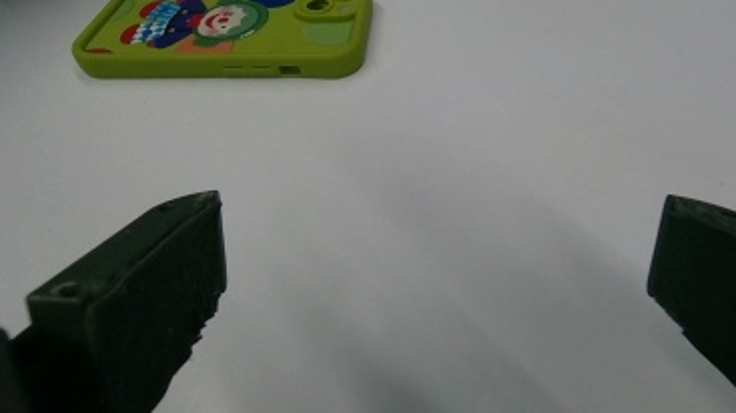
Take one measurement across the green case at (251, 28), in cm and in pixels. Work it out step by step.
True span: about 15.3 cm
Opposite edges: (87, 28), (368, 28)
Apparent span = 368 - 87 = 281 px
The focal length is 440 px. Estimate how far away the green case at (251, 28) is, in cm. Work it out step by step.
Distance = focal length * true span / apparent span = 440 * 15.3 / 281 = 24.0 cm
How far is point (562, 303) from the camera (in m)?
0.14
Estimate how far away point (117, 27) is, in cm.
23.9
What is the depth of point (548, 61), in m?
0.22
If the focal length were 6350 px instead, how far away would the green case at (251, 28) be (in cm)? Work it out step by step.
Distance = focal length * true span / apparent span = 6350 * 15.3 / 281 = 345.7 cm
